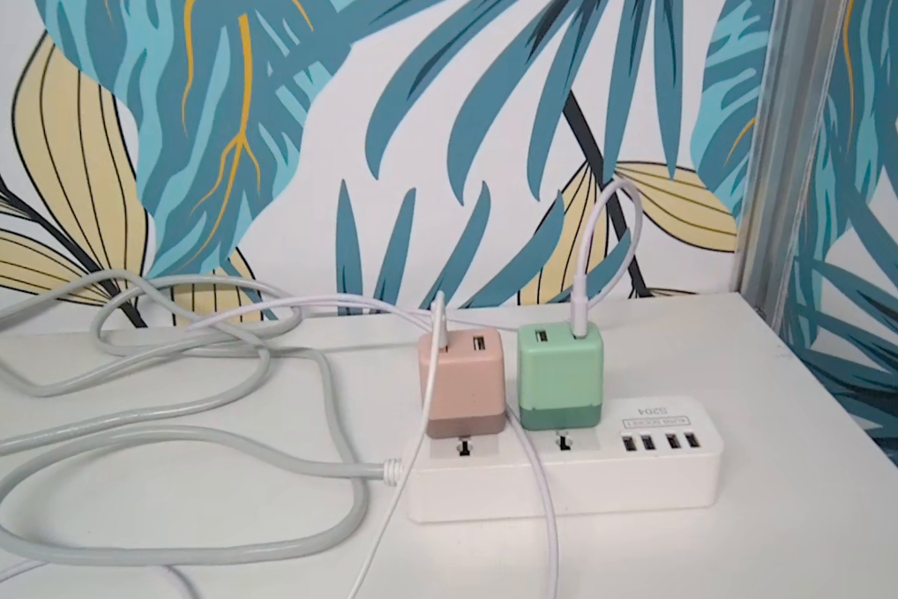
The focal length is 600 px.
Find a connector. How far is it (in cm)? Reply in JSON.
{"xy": [468, 401], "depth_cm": 29.5}
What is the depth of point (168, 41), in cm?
42.8
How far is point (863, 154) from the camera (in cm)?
41.8
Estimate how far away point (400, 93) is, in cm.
46.1
